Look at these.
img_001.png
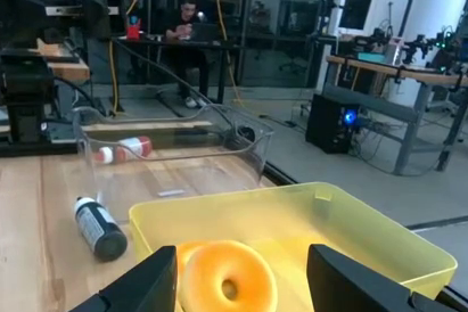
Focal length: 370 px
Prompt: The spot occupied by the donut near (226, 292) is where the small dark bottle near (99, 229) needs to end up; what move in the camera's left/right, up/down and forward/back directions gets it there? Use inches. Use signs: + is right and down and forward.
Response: 5.0, 1.8, -3.1

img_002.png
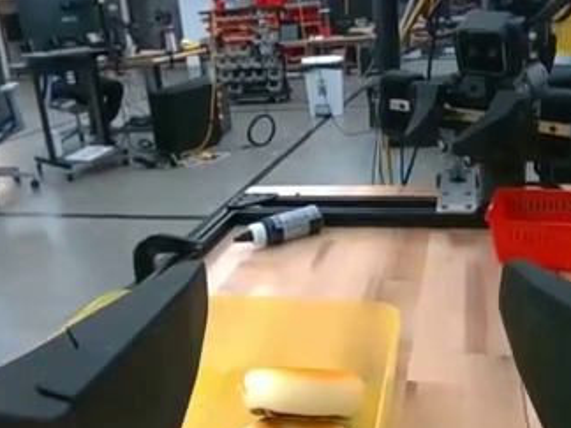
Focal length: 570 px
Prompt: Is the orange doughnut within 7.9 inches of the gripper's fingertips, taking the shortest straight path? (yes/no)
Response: no

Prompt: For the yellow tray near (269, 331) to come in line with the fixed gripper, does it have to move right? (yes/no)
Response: yes

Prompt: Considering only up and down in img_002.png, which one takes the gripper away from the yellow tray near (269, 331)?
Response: up

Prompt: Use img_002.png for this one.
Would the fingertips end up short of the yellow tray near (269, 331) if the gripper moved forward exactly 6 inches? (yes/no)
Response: yes

